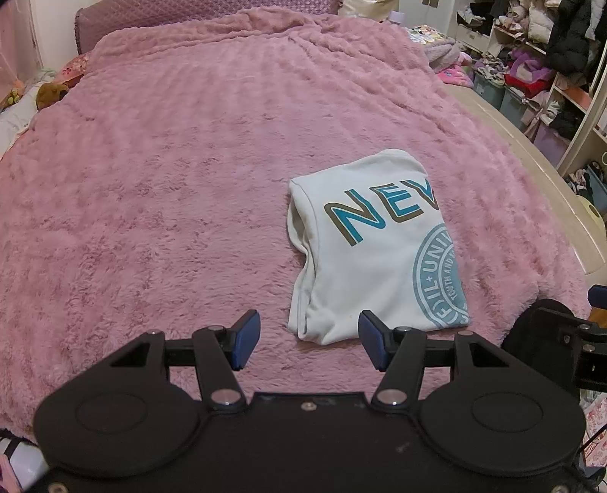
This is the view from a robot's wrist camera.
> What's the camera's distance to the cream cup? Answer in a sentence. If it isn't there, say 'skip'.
skip
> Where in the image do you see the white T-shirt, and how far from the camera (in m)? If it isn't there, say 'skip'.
(364, 257), 0.40 m
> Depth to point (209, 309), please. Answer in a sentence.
I'd say 0.37 m.
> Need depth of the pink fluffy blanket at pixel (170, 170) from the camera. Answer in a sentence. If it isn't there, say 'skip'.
It's roughly 0.49 m from the lens.
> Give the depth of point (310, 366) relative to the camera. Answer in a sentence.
I'd say 0.33 m.
